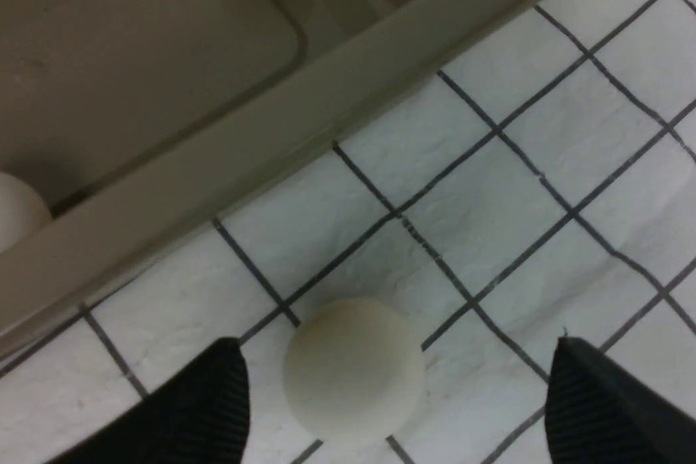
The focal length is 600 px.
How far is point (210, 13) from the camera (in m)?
0.222
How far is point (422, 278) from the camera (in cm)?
20.0
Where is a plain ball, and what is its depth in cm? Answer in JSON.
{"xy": [355, 365], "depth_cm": 16.0}
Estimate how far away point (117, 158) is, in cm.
20.3
